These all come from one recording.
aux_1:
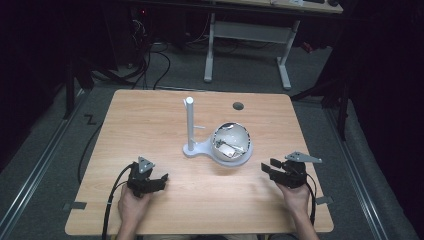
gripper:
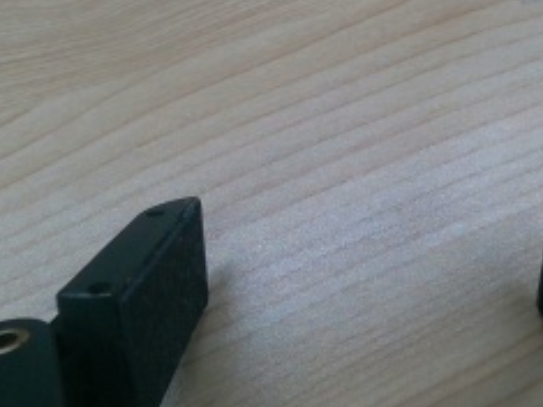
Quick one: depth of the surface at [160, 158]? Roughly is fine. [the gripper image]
0.13 meters
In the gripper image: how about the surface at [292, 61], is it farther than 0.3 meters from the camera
No
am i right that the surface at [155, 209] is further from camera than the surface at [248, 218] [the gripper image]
No
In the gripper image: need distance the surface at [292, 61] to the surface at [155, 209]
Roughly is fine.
0.07 meters
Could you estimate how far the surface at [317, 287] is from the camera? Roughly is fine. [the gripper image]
0.11 meters
